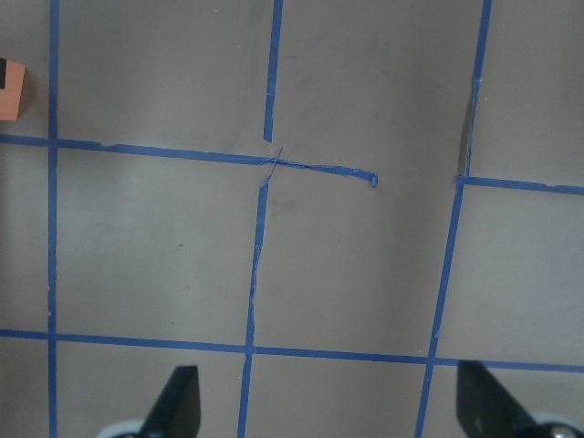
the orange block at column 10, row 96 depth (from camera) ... 45.9 centimetres
